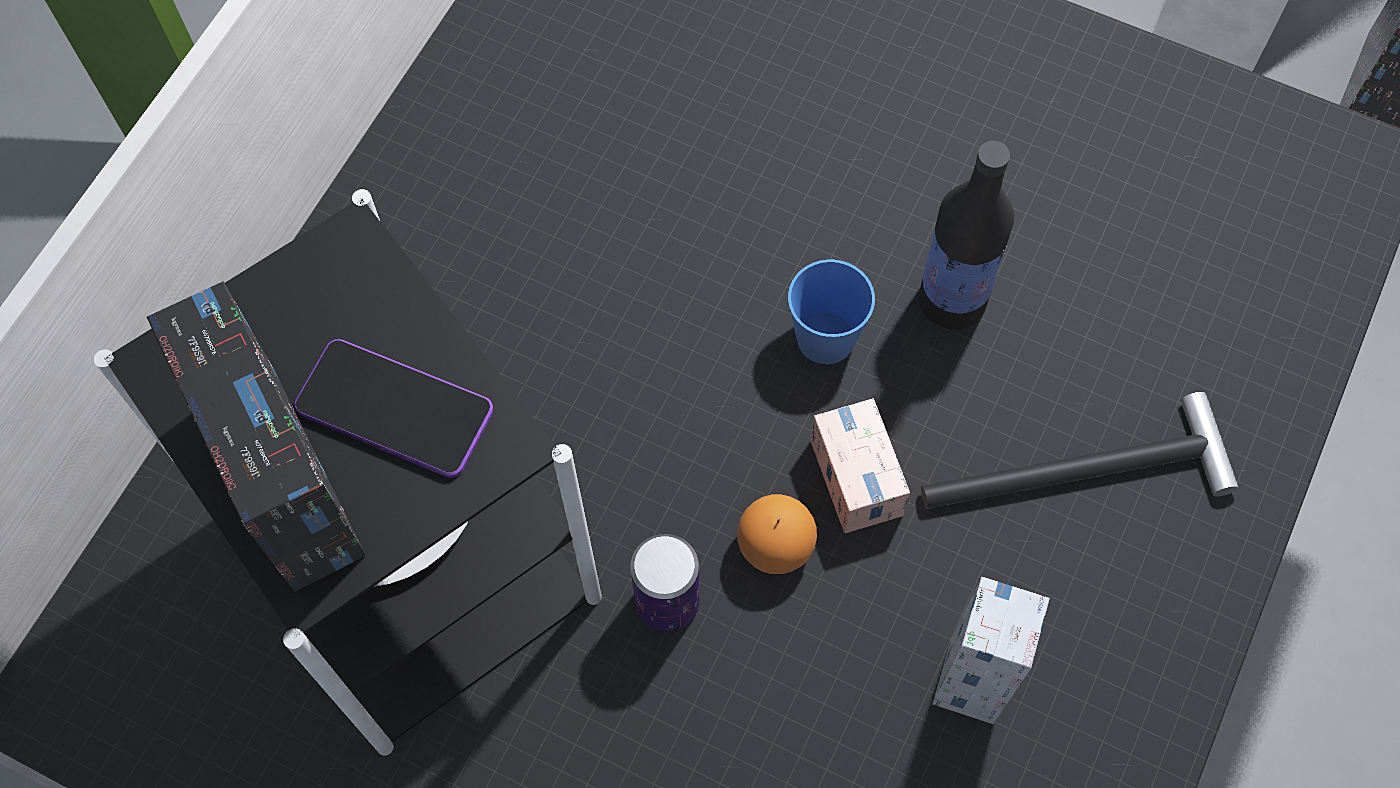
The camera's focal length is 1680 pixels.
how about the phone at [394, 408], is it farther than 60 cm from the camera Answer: yep
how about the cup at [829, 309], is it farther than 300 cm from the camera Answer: nope
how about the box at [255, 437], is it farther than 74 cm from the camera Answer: yep
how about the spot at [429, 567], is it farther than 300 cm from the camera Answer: nope
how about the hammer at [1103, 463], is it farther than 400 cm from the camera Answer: nope
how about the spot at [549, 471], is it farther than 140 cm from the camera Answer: yep
